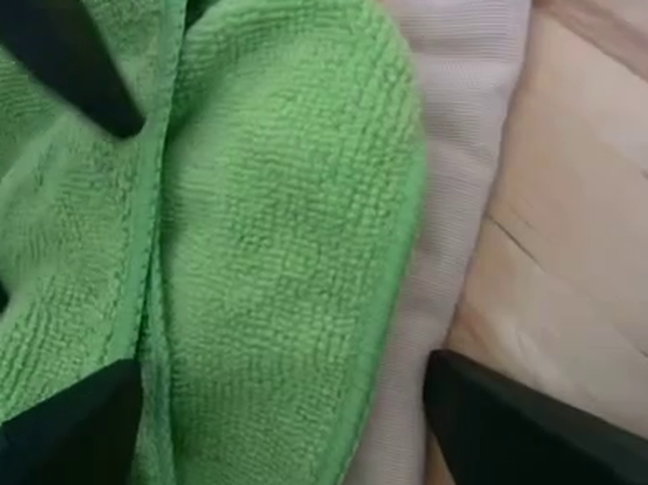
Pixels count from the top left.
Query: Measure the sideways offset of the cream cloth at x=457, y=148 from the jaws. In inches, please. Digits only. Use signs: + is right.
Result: 1.4
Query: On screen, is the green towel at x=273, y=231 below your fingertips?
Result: no
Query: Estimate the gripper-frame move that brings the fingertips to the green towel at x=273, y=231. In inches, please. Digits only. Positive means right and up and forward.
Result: -0.2, 1.1, 0.5
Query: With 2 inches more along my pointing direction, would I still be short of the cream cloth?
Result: no
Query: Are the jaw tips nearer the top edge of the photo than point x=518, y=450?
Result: yes
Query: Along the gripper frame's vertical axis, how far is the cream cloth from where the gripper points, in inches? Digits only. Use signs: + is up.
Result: 1.7
